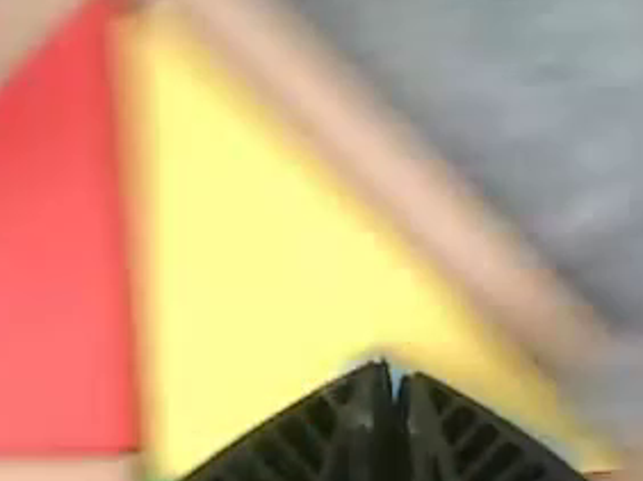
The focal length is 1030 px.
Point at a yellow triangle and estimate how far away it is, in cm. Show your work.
Position in the image: (272, 279)
Edge pixels: (150, 466), (388, 224)
Apparent size = sqrt((388 - 150)**2 + (466 - 224)**2) = 339 px
True size ~ 5.0 cm
Depth = focal length * true size / apparent size = 1030 * 5.0 / 339 = 15.2 cm
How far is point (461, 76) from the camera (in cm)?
16.1
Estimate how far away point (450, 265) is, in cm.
15.4
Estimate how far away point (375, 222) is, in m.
0.153
